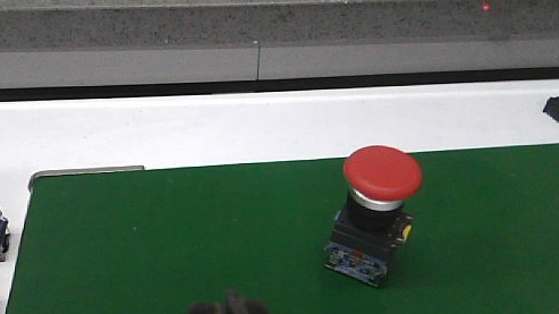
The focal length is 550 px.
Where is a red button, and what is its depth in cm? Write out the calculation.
Position in the image: (383, 172)
Edges: (344, 173), (421, 173)
Size in the image = 421 - 344 = 77 px
Actual size ~ 3.8 cm
Depth = focal length * actual size / size in the image = 550 * 3.8 / 77 = 27.1 cm
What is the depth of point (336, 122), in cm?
53.8
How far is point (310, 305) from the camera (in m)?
0.311
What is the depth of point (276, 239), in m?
0.345
